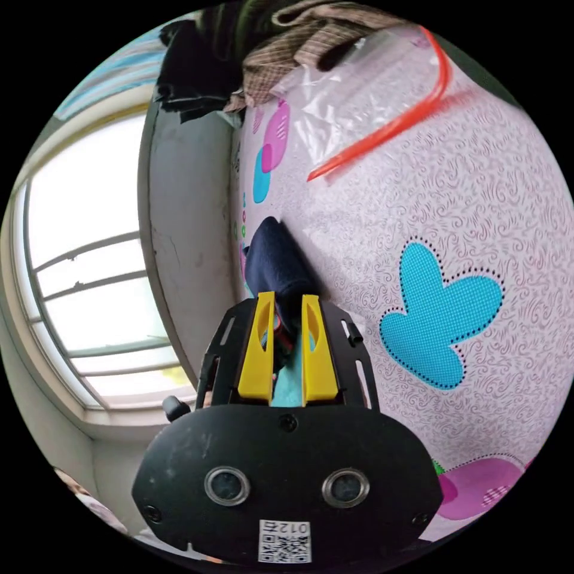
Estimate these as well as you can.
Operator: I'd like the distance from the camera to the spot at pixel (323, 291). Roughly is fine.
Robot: 8 inches
